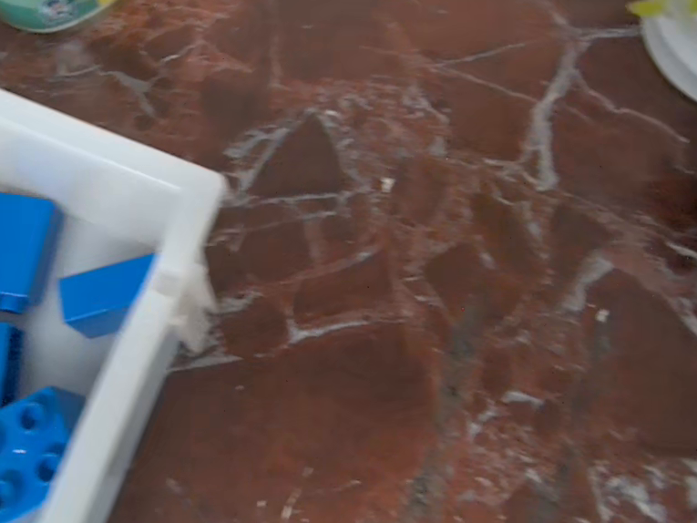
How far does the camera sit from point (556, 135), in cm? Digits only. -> 29.2
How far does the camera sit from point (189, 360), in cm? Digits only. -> 24.6
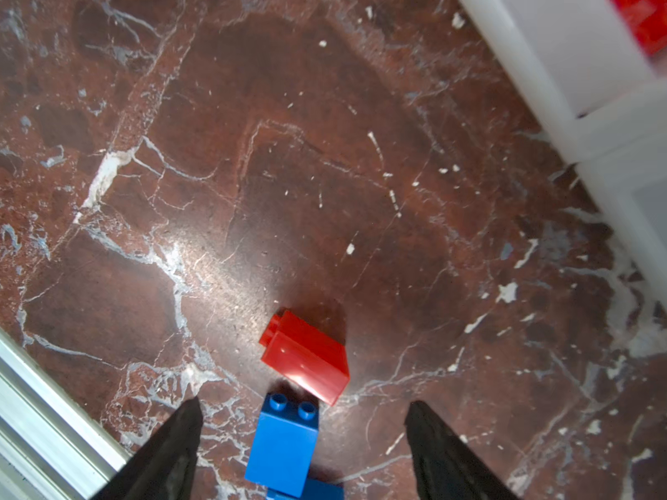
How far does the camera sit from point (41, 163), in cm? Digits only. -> 14.1
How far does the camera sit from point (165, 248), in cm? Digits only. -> 14.8
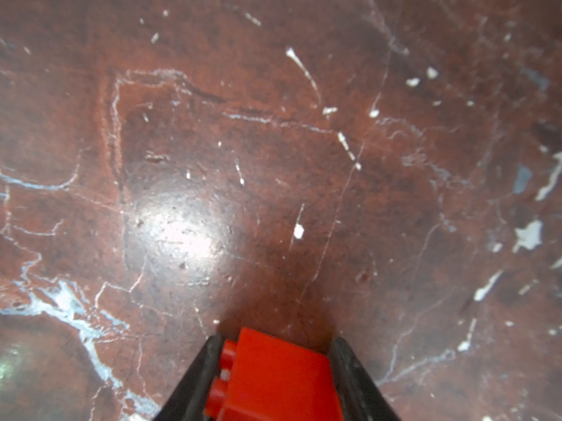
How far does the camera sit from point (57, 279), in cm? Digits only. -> 9.2
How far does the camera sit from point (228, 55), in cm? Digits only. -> 7.6
